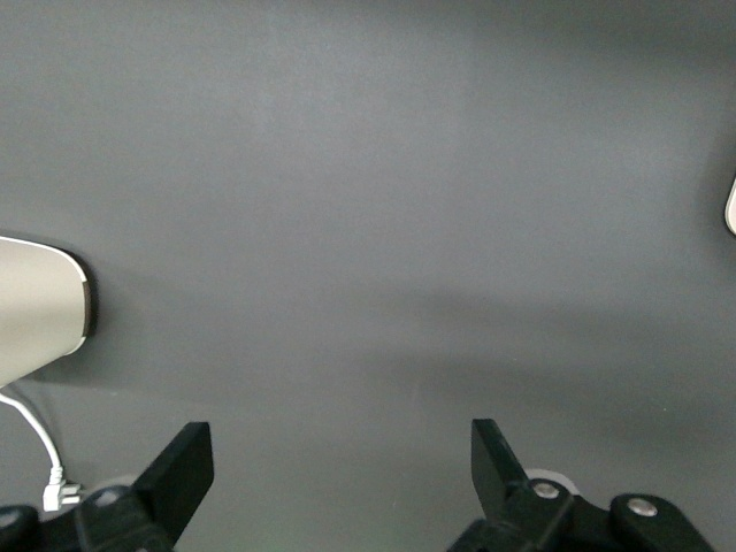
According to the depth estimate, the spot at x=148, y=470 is 0.119 m from the camera.
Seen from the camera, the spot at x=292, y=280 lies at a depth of 0.524 m.
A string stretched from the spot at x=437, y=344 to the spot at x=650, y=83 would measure 0.359 m.
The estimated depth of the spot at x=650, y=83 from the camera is 0.459 m.
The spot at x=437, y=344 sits 0.533 m from the camera.
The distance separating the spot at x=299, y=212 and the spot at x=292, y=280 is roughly 0.080 m.
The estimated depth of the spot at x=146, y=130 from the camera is 0.494 m.
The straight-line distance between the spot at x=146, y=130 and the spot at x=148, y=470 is 0.474 m.
